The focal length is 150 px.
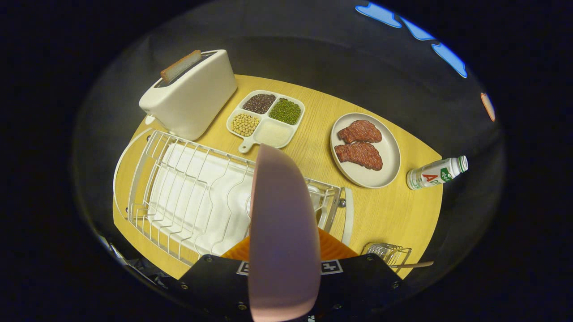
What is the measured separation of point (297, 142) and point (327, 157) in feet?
0.256

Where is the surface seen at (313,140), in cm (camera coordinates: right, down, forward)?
(5.2, -7.0, 33.5)

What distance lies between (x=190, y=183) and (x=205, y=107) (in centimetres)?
19.4

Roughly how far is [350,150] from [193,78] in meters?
0.372

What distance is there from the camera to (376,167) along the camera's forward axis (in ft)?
0.993

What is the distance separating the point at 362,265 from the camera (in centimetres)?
5.8

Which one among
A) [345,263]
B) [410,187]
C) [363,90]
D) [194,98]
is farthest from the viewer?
[363,90]

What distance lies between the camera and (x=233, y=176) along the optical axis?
27.8cm

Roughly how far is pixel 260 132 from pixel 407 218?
0.472 m

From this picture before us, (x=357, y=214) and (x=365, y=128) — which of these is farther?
(x=365, y=128)

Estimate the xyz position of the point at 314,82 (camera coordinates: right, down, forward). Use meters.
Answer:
(0.076, -0.309, 0.392)

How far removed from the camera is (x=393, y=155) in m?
0.322

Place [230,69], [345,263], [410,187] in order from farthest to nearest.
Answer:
[410,187], [230,69], [345,263]

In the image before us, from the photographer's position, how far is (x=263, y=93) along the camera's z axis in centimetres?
36.4

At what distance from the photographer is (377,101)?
14.85 inches

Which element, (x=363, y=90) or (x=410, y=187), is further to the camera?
(x=363, y=90)

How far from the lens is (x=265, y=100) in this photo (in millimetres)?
353

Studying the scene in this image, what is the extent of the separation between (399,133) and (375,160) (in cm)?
20.5

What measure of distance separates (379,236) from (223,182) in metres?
0.387

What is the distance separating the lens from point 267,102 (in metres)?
0.352

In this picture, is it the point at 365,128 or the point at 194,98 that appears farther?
the point at 365,128

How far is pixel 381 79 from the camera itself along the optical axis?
0.958 ft

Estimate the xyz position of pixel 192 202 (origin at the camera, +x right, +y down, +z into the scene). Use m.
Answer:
(-0.208, 0.087, 0.252)
